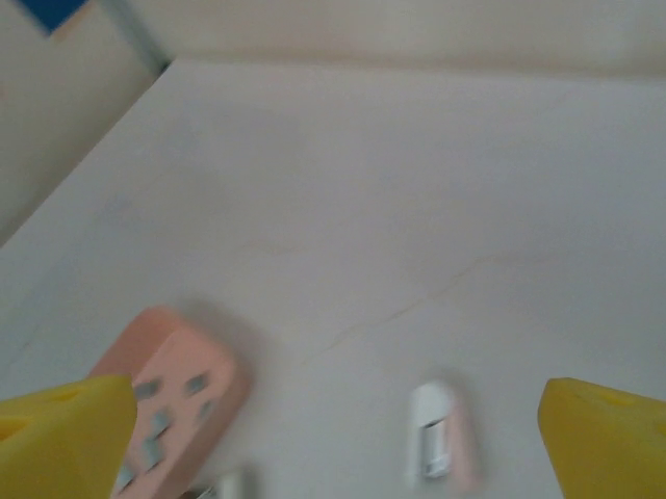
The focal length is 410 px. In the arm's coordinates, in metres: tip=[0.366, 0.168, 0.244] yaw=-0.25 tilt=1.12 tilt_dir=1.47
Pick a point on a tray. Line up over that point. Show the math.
Tray: at (157, 333)
Where the gripper would land: (431, 493)
Offset right in the image ≈ -0.257 m
Offset up in the image ≈ 0.145 m
Image right, in the arm's axes = (cos(yaw), sin(yaw)) = (cos(-0.25), sin(-0.25)) = (0.969, -0.247)
Image up, in the arm's axes = (-sin(yaw), cos(yaw)) = (0.247, 0.969)
Move = offset right * image right + offset up * image up = -0.257 * (0.969, -0.247) + 0.145 * (0.247, 0.969) = (-0.213, 0.204) m
New position = tip + move = (0.366, 0.168) + (-0.213, 0.204) = (0.153, 0.372) m
Distance to move = sqrt((-0.213)^2 + 0.204^2) = 0.295 m
Already lined up (within 0.02 m)? 0.295 >= 0.02, so no
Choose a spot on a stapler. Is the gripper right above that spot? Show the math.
Stapler: at (224, 484)
Where the gripper would land: (431, 493)
Offset right in the image ≈ -0.157 m
Offset up in the image ≈ 0.007 m
Image right, in the arm's axes = (cos(yaw), sin(yaw)) = (cos(-0.25), sin(-0.25)) = (0.969, -0.247)
Image up, in the arm's axes = (-sin(yaw), cos(yaw)) = (0.247, 0.969)
Move = offset right * image right + offset up * image up = -0.157 * (0.969, -0.247) + 0.007 * (0.247, 0.969) = (-0.150, 0.046) m
New position = tip + move = (0.366, 0.168) + (-0.150, 0.046) = (0.216, 0.214) m
Distance to move = sqrt((-0.150)^2 + 0.046^2) = 0.157 m
Lined up (within 0.02 m)? 0.157 >= 0.02, so no
